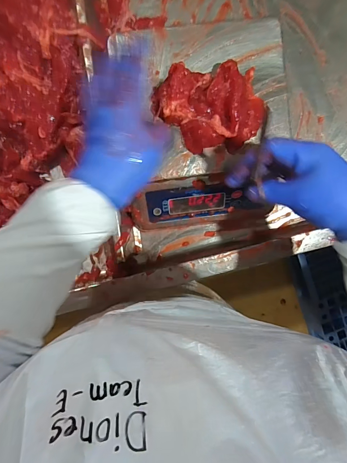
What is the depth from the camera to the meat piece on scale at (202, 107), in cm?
36.8
